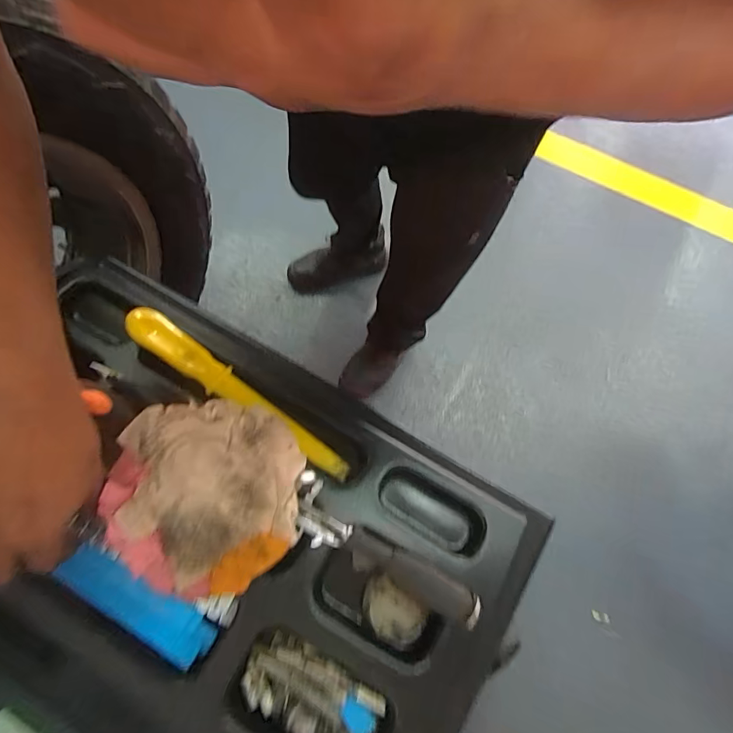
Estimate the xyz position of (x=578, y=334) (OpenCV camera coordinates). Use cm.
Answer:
(59.9, -9.2, 124.2)

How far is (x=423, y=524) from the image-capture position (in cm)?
40.4

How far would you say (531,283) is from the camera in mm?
1263

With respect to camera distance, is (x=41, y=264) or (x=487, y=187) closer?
(x=41, y=264)

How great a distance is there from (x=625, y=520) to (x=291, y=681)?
41.61 inches

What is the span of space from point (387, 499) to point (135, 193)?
1.996ft

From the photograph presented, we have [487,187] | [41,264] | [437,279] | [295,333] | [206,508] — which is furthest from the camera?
[295,333]

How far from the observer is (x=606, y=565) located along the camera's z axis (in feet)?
3.503

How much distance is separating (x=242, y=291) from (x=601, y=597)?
1.227 metres

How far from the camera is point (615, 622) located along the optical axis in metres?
1.013

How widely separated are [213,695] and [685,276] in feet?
4.908

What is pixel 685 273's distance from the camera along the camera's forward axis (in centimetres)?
128.0

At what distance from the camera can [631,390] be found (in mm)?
1189

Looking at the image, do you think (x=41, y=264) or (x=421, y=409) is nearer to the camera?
(x=41, y=264)

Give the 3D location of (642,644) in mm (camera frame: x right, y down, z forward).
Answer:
(624, 627, 992)

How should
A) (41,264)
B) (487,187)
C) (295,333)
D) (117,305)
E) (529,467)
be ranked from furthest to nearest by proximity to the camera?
(295,333) > (529,467) > (487,187) > (117,305) > (41,264)

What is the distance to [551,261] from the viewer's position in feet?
4.188

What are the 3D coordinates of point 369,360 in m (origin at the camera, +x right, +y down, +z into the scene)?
(0.008, -0.014, 1.091)

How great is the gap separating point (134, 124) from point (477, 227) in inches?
18.94

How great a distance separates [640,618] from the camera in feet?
3.327

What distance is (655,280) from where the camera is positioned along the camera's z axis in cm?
127.8

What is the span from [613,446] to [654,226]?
0.677 m

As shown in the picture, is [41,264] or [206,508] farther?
[206,508]
